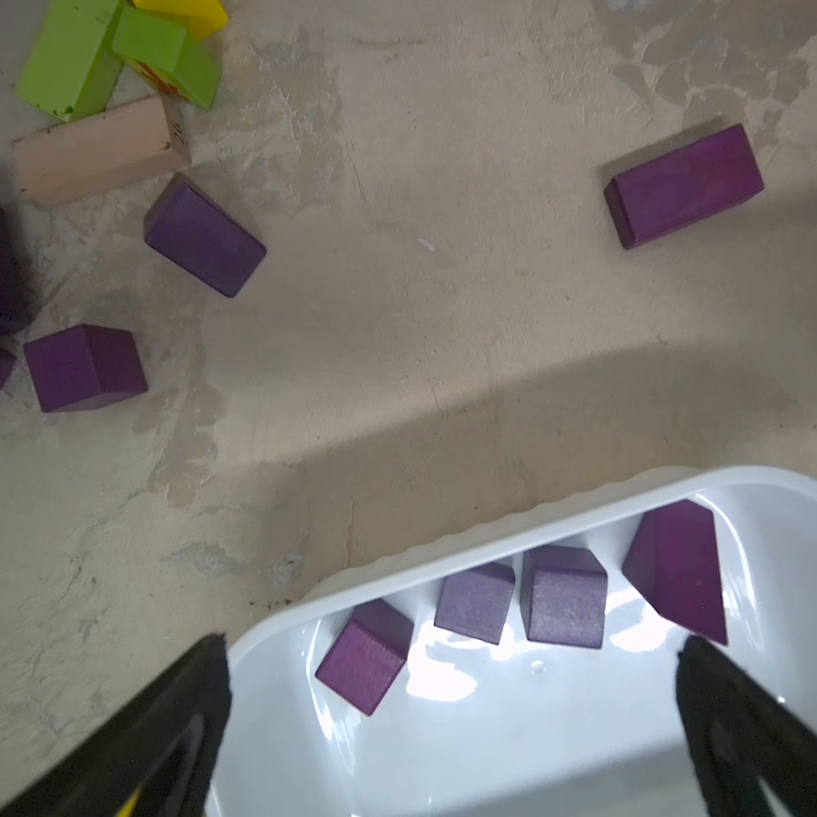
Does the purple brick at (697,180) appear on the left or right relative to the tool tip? right
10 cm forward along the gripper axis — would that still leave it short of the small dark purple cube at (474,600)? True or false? false
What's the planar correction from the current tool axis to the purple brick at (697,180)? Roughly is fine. 4 in right, 3 in up
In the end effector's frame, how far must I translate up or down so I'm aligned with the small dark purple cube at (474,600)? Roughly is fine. 3 in down
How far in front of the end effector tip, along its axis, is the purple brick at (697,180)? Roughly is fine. 6 in
